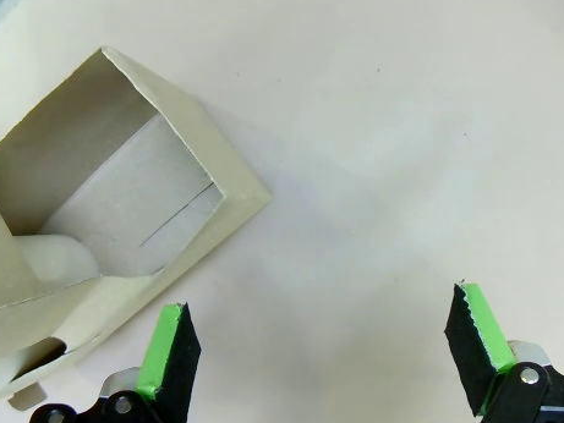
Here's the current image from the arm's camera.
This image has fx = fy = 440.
Query: Need depth of the carrier @ column 89, row 202 from the camera. Use inches. Answer in a sentence.
Result: The estimated depth of the carrier @ column 89, row 202 from the camera is 10.3in.
Query: Need depth of the spot at column 349, row 366 from the camera. Use inches. Answer in a sentence.
Result: The estimated depth of the spot at column 349, row 366 from the camera is 9.2in.
Query: Need depth of the spot at column 110, row 69 from the camera. Use inches. Answer in a sentence.
Result: The estimated depth of the spot at column 110, row 69 from the camera is 7.2in.
